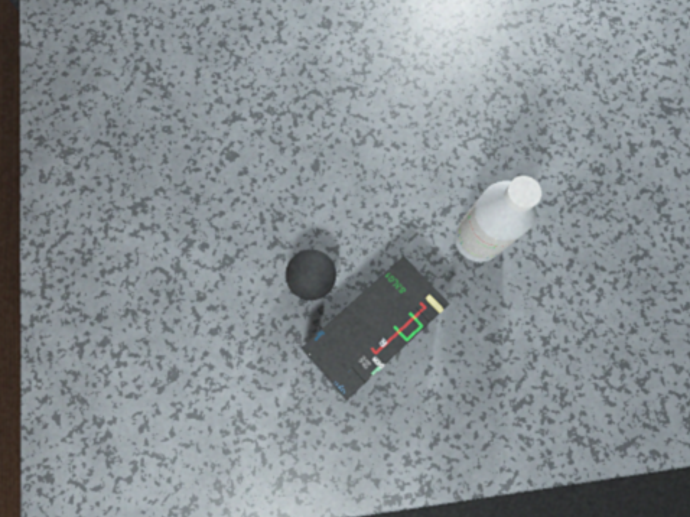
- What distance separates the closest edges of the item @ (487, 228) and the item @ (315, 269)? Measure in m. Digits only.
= 0.146
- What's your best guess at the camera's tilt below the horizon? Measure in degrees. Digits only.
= 76
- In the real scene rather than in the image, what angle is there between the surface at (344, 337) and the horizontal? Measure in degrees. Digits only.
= 0
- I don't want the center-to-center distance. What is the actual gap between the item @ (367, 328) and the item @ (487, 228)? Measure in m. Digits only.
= 0.068
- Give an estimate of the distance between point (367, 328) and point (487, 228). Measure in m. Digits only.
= 0.156
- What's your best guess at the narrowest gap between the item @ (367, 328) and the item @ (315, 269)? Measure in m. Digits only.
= 0.027
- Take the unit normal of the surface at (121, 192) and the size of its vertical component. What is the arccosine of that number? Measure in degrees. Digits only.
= 0
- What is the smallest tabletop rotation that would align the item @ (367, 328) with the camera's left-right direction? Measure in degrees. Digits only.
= 42
